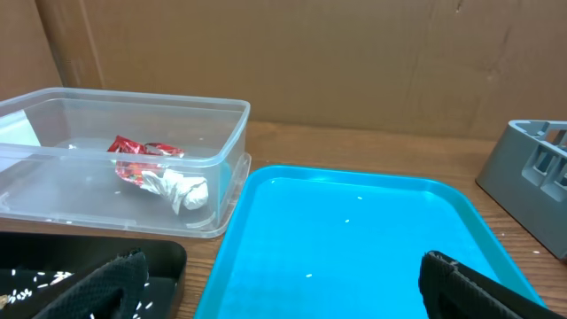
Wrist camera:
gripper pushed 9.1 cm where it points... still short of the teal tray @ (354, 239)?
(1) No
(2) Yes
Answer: 2
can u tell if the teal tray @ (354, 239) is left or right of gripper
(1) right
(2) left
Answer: 1
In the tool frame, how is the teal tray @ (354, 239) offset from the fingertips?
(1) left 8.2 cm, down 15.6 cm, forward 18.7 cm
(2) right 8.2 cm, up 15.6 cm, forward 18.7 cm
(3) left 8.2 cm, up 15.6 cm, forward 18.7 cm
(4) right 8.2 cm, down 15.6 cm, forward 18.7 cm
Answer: 4
